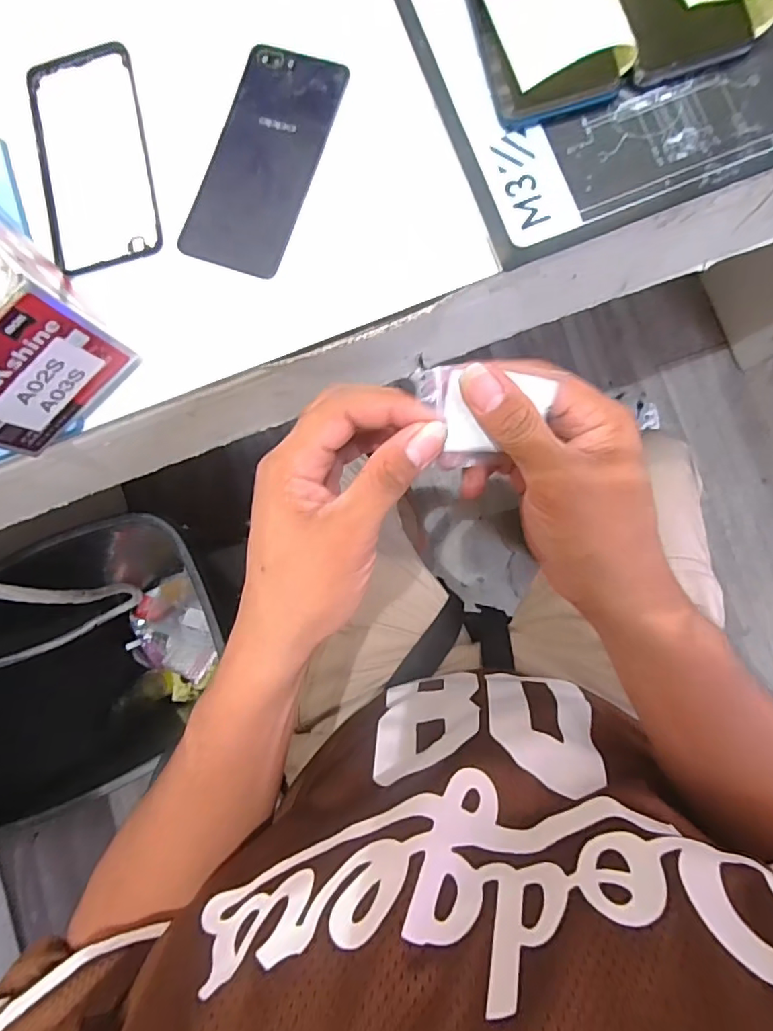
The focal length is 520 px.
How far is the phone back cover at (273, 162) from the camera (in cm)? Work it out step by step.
Endpoints: (306, 55), (224, 268)
True span ~ 14.9 cm
Apparent span = sqrt((306 - 224)**2 + (268 - 55)**2) = 228 px
Depth = focal length * true span / apparent span = 520 * 14.9 / 228 = 34.0 cm
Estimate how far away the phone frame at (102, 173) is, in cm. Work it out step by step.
Endpoints: (73, 53), (111, 267)
True span ~ 14.9 cm
Apparent span = sqrt((111 - 73)**2 + (267 - 53)**2) = 217 px
Depth = focal length * true span / apparent span = 520 * 14.9 / 217 = 35.7 cm
